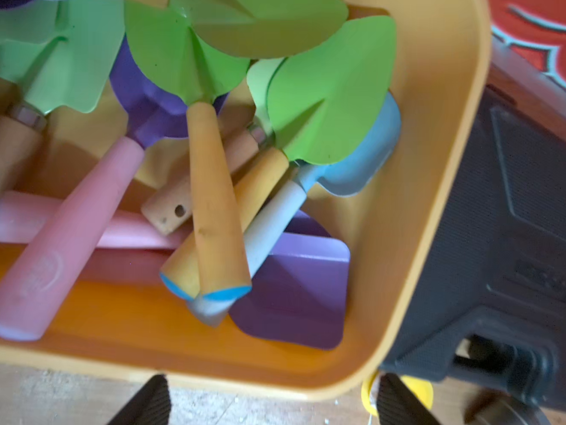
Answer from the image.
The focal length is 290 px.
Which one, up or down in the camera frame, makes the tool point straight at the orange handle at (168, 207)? up
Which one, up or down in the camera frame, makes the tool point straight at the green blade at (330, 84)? up
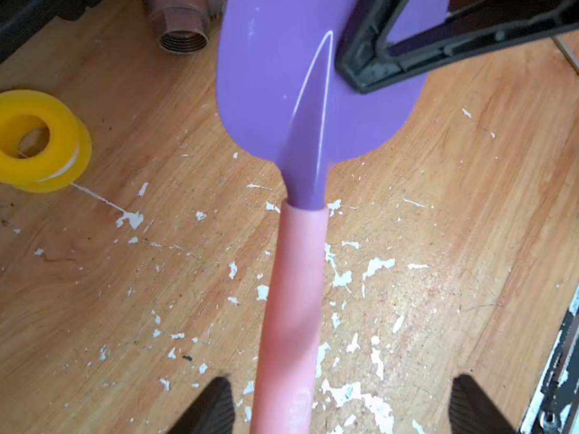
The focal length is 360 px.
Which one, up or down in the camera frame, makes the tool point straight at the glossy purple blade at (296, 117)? up
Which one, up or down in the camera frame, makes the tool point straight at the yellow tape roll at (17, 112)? up
